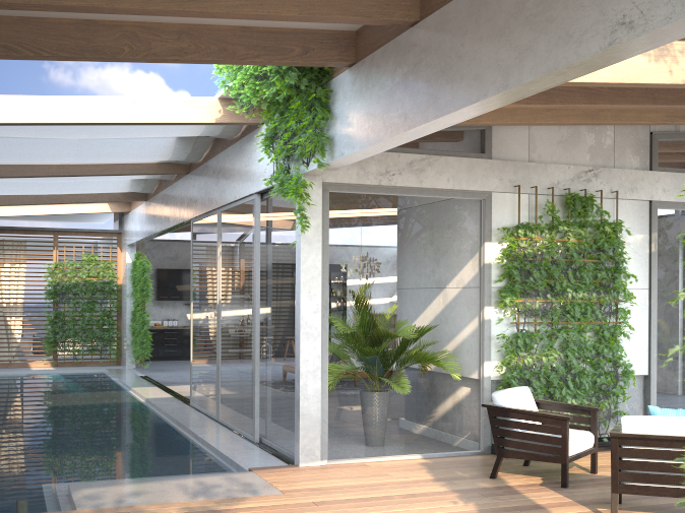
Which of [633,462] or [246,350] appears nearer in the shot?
[633,462]

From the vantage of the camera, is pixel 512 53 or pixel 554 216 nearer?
pixel 512 53

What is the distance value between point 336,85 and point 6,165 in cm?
694

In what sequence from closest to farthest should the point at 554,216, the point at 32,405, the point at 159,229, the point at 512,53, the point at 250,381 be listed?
the point at 512,53 → the point at 554,216 → the point at 250,381 → the point at 32,405 → the point at 159,229

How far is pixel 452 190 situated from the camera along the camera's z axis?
8.96 m

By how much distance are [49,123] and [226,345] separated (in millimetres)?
3575

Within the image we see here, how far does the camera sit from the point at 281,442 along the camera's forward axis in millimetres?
9166

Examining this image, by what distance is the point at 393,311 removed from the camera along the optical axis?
8.74m

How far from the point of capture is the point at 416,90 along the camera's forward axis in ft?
19.9

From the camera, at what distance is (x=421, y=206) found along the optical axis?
8.88 m

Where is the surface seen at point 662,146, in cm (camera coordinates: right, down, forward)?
(353, -121, 995)

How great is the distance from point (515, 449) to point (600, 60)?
4251 millimetres

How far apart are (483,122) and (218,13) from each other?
3571mm

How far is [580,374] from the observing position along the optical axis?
30.3 feet

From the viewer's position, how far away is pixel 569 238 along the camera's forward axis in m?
9.22

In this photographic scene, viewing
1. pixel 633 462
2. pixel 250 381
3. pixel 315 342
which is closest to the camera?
pixel 633 462

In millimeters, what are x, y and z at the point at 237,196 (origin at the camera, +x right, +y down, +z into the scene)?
(-1235, -701, 10664)

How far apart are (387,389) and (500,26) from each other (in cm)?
447

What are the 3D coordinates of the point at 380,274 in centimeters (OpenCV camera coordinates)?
(37, 18, 870)

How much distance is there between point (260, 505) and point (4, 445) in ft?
14.8

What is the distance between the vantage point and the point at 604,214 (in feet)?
31.0

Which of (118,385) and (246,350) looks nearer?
(246,350)

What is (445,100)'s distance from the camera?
5651 mm
